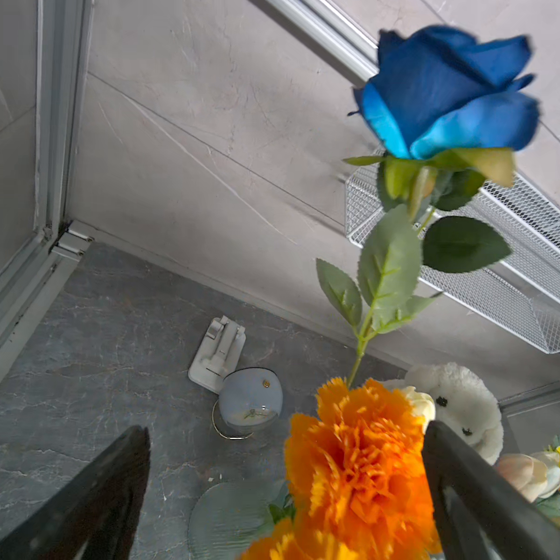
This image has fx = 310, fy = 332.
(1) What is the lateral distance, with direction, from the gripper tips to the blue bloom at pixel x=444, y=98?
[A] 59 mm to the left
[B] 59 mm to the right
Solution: B
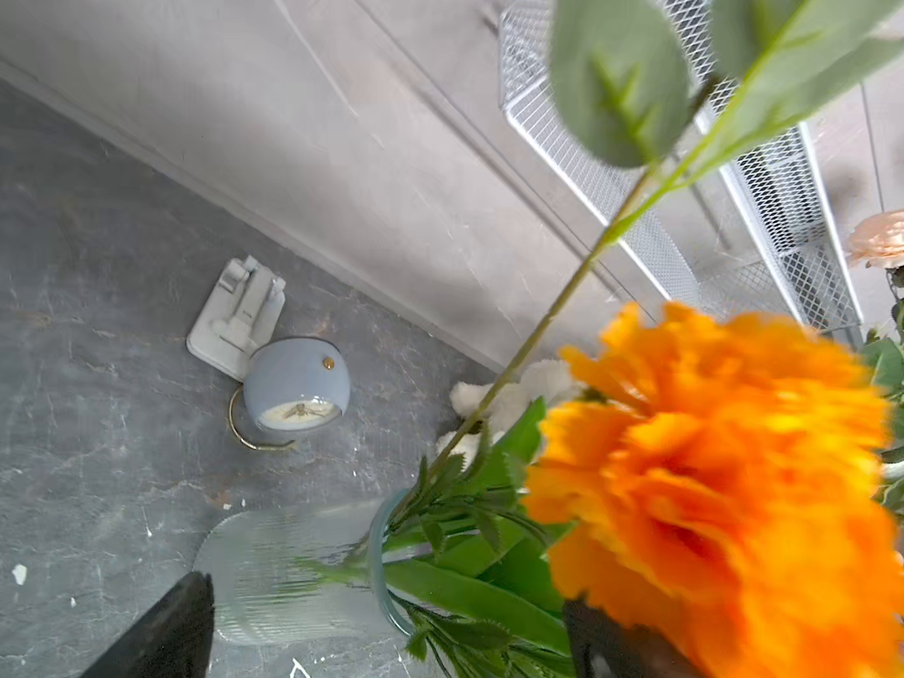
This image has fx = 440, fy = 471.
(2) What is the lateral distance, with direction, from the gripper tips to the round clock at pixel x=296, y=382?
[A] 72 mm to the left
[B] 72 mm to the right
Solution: A
